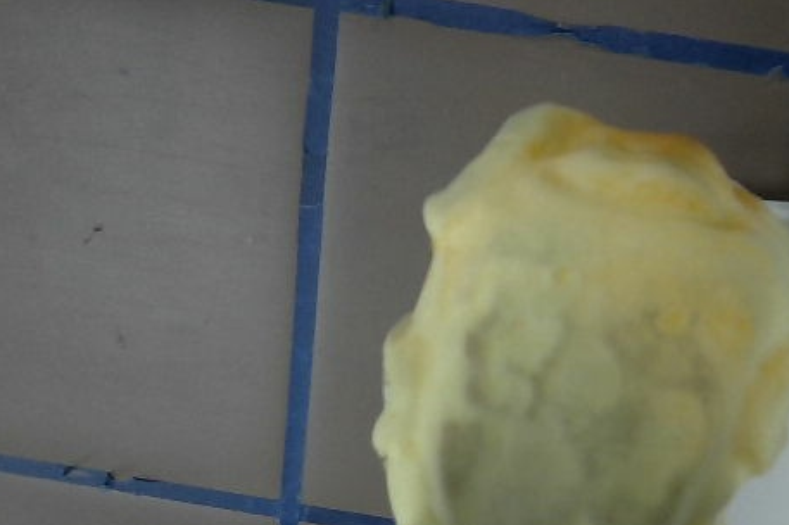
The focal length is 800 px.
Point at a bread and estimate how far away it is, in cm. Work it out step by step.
Location: (598, 408)
Edges: (384, 373), (747, 480)
Apparent span = √((747 − 384)² + (480 − 373)²) = 378 px
Physical span ≈ 6.4 cm
Distance from the camera = focal length × physical span ÷ apparent span = 800 × 6.4 ÷ 378 = 13.5 cm
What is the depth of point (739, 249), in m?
0.125
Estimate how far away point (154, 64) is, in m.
0.324
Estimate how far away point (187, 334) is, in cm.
36.4
